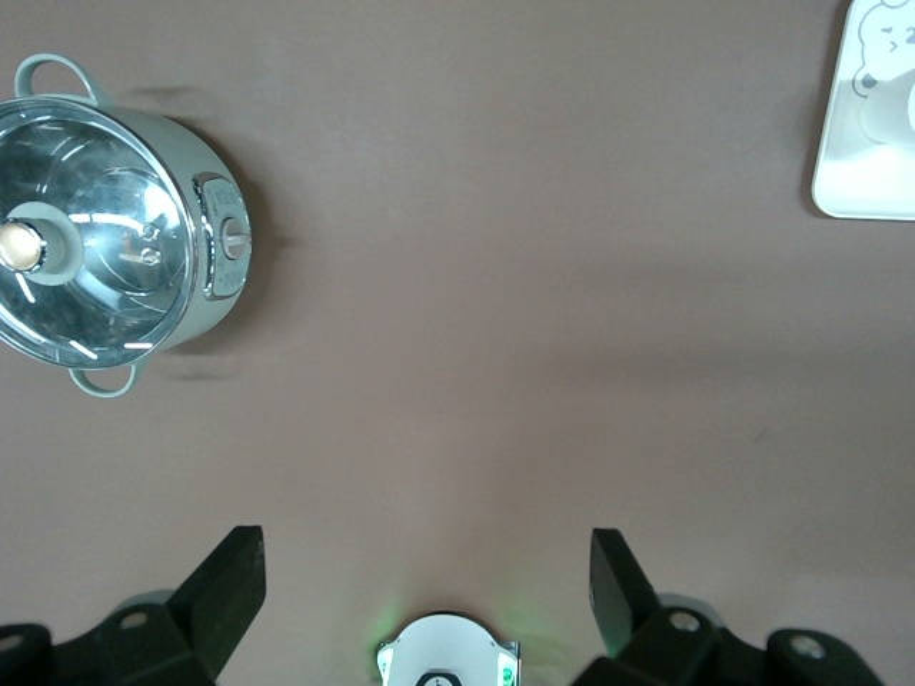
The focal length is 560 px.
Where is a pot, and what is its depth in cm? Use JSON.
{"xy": [125, 227], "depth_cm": 56.1}
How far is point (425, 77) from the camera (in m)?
0.567
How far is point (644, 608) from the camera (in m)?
0.114
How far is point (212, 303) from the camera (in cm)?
54.7
